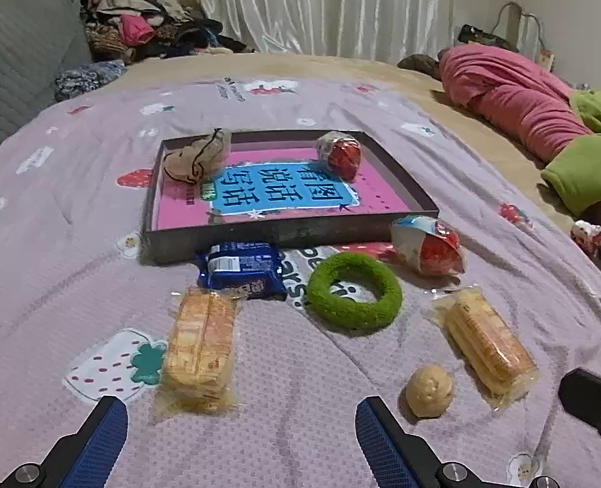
<question>how much farther is pixel x=456, y=108 compared to pixel x=296, y=350</question>
<answer>approx. 27.9 inches</answer>
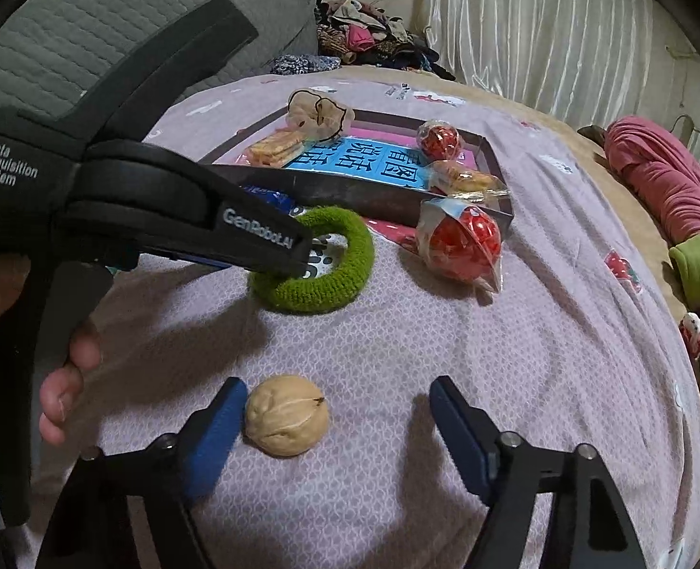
<question>how much farther is pixel x=214, y=137 compared to pixel x=249, y=302</question>
<answer>approx. 8.0 inches</answer>
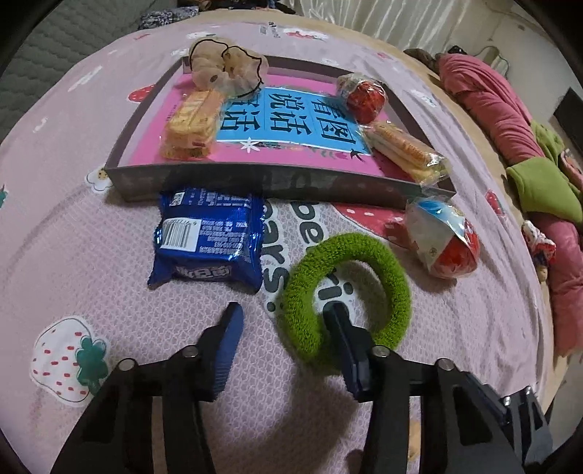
<question>how much farther is pixel x=437, y=83 compared to pixel x=464, y=146</question>
<answer>approx. 10.8 inches</answer>
